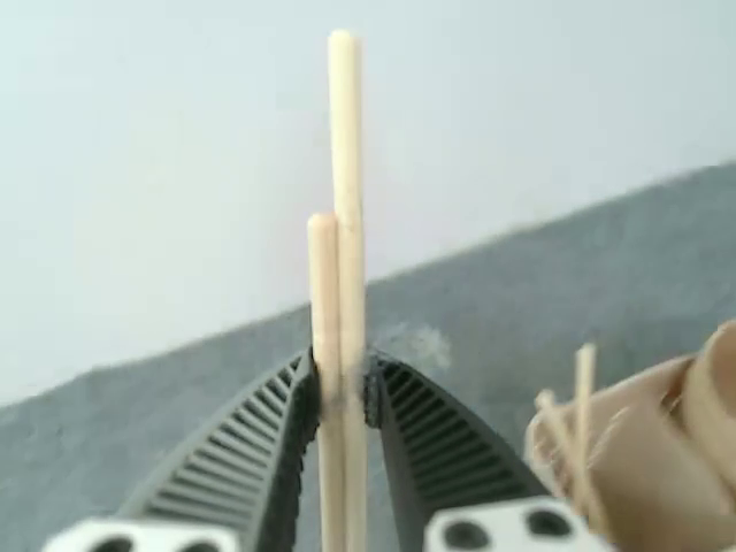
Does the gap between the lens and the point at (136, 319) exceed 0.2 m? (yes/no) Yes.
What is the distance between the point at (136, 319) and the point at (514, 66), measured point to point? About 0.355 m.
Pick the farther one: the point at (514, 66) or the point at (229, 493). The point at (514, 66).
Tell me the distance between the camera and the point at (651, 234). About 0.515 m.
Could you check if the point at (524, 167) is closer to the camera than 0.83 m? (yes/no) Yes.
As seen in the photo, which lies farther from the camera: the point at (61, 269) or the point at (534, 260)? The point at (534, 260).
